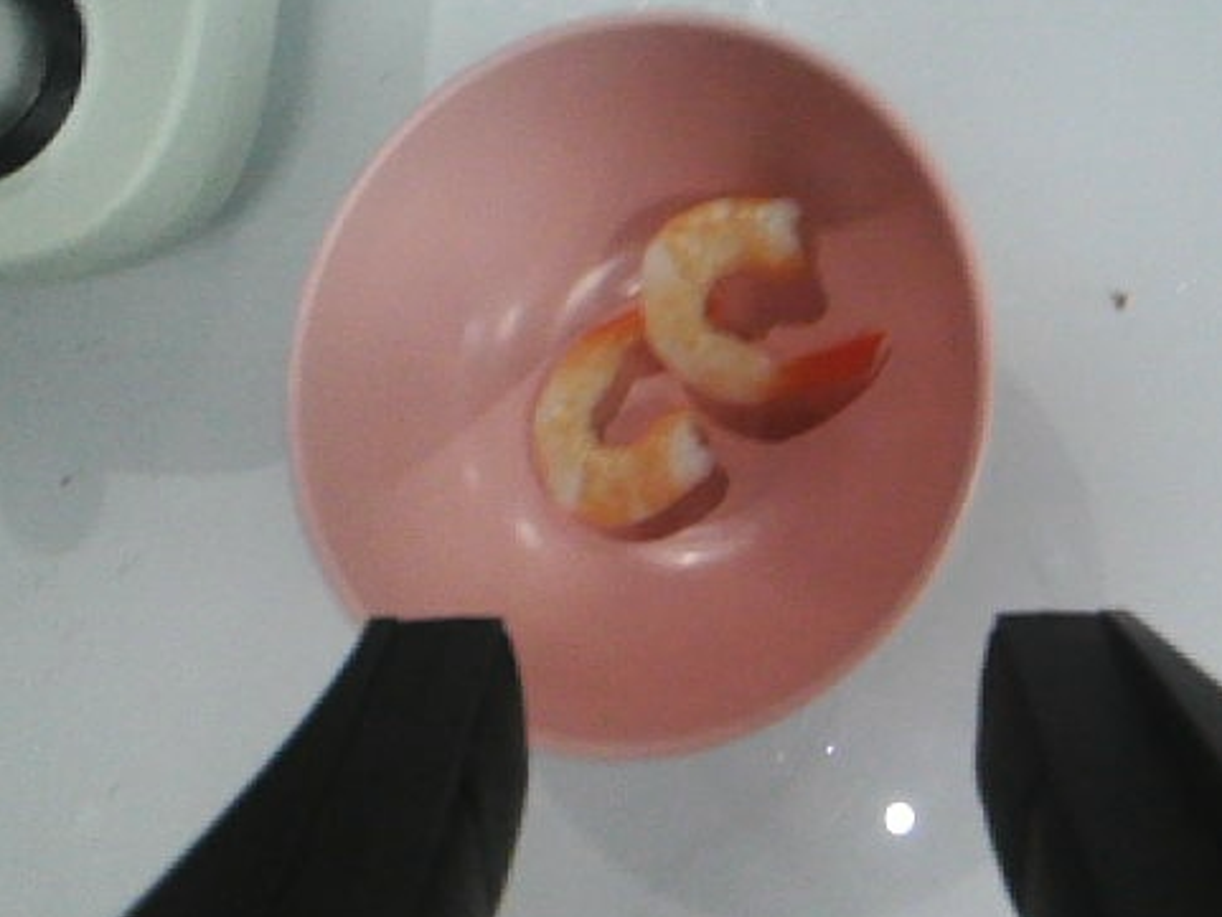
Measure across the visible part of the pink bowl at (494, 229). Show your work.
Actual size ~ 13.3 cm
Opposite edges: (363, 174), (927, 579)
Apparent size = sqrt((927 - 363)**2 + (579 - 174)**2) = 694 px
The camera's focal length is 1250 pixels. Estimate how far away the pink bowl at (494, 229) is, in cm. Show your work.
Depth = focal length * actual size / apparent size = 1250 * 13.3 / 694 = 24.0 cm
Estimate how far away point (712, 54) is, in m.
0.241
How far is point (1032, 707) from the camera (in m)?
0.098
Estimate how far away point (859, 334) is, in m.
0.264
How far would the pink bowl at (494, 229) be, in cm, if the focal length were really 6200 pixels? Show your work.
Depth = focal length * actual size / apparent size = 6200 * 13.3 / 694 = 118.8 cm
